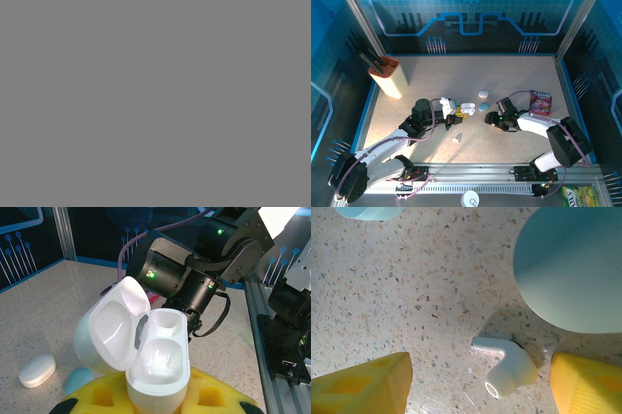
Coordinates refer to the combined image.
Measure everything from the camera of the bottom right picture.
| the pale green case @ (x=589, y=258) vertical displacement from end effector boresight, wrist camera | up by 0.053 m |
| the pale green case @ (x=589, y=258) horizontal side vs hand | right |
